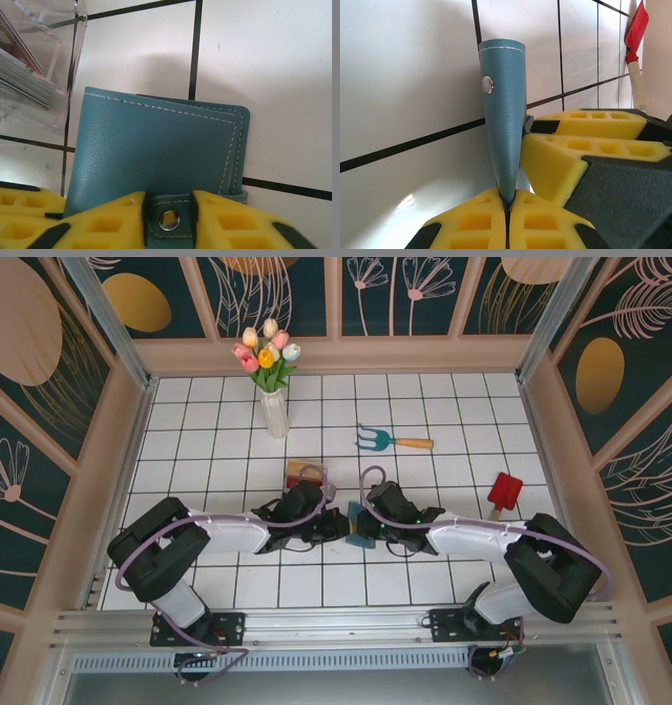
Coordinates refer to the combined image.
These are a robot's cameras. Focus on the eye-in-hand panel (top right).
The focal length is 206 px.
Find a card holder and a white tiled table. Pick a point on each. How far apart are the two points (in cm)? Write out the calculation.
Card holder: at (502, 130), depth ≈ 7.5 cm
White tiled table: at (408, 78), depth ≈ 9.4 cm
Gap in the image plane ≈ 4.9 cm
Depth gap = 9.4 - 7.5 = 1.9 cm
Straight-line distance = √(gap in the image plane² + depth gap²) = √(4.9² + 1.9²) = 5.3 cm
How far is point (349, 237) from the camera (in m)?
0.081
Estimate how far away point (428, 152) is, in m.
0.104
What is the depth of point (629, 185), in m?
0.073
